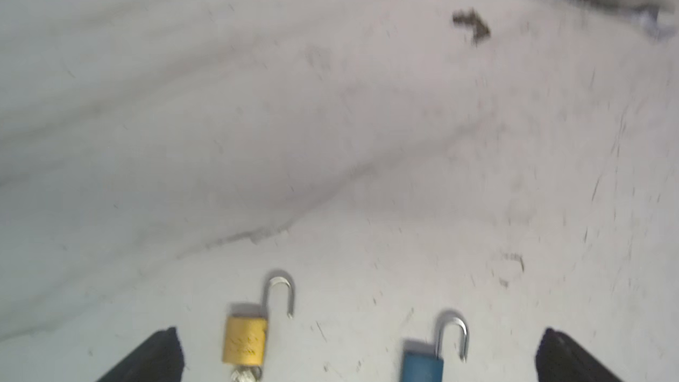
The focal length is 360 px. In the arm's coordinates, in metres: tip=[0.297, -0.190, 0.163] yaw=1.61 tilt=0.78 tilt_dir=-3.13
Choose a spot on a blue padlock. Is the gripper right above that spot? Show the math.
Blue padlock: at (421, 366)
Going straight down, the gripper lands at: (355, 307)
Error right in the picture ≈ 0.040 m
Error up in the picture ≈ -0.032 m
Picture right, in the arm's axes = (cos(yaw), sin(yaw)) = (cos(1.61), sin(1.61)) = (-0.039, 0.999)
Picture up, in the arm's axes = (-sin(yaw), cos(yaw)) = (-0.999, -0.039)
Move = error right · picture right + error up · picture up = 0.040 · (-0.039, 0.999) + (-0.032) · (-0.999, -0.039) = (0.030, 0.041) m
New position = tip + move = (0.297, -0.190) + (0.030, 0.041) = (0.327, -0.149) m
Length of the move = √(0.030² + 0.041²) = 0.051 m
Lined up (within 0.02 m)? 0.051 ≥ 0.02, so no
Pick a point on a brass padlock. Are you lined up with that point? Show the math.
Brass padlock: at (245, 329)
Going straight down, the gripper lands at: (355, 307)
Error right in the picture ≈ -0.066 m
Error up in the picture ≈ -0.010 m
Picture right, in the arm's axes = (cos(yaw), sin(yaw)) = (cos(1.61), sin(1.61)) = (-0.039, 0.999)
Picture up, in the arm's axes = (-sin(yaw), cos(yaw)) = (-0.999, -0.039)
Move = error right · picture right + error up · picture up = -0.066 · (-0.039, 0.999) + (-0.010) · (-0.999, -0.039) = (0.013, -0.066) m
New position = tip + move = (0.297, -0.190) + (0.013, -0.066) = (0.310, -0.256) m
Length of the move = √(0.013² + (-0.066)²) = 0.067 m
Lined up (within 0.02 m)? 0.067 ≥ 0.02, so no
